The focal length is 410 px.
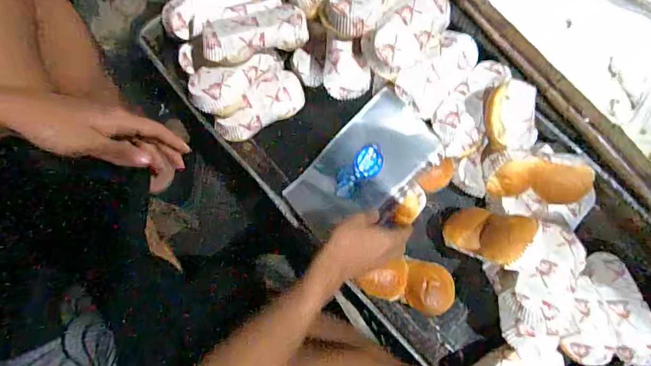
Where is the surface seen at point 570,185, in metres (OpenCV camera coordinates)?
(0.329, 0.003, 0.538)

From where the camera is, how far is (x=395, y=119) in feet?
1.813

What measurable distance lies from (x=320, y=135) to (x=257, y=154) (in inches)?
3.96

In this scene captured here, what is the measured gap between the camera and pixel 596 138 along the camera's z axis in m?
0.523

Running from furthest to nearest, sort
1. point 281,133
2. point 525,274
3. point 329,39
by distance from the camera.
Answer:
point 281,133
point 329,39
point 525,274

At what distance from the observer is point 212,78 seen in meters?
0.555

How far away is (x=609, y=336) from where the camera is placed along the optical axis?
51.5 centimetres

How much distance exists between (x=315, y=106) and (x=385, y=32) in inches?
6.61

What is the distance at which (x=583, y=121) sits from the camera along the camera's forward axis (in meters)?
0.518

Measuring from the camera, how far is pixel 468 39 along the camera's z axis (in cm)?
56.3

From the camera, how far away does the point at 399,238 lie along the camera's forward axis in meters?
0.474

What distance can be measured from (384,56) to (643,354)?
1.587 ft

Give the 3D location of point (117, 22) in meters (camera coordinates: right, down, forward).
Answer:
(-0.461, -0.357, 0.893)

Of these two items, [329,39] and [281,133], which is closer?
[329,39]

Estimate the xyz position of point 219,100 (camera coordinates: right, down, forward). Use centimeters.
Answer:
(-14.4, -11.3, 55.2)

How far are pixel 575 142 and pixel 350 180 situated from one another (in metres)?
0.327

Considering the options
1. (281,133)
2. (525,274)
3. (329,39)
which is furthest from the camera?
(281,133)

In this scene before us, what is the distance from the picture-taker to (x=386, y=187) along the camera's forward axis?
1.862ft

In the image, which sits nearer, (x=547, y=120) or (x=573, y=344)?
(x=573, y=344)

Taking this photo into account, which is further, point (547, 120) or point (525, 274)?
point (547, 120)

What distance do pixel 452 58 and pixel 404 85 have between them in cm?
8.2

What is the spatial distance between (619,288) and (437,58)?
39.5 cm

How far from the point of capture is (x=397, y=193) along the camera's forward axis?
56.3 centimetres
